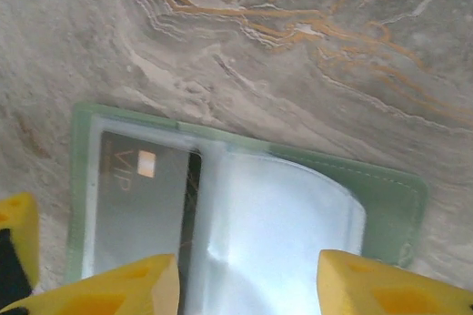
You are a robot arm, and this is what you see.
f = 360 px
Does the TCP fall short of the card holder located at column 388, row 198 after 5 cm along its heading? no
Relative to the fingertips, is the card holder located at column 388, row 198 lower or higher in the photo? higher
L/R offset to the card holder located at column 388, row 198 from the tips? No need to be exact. right: 5 cm
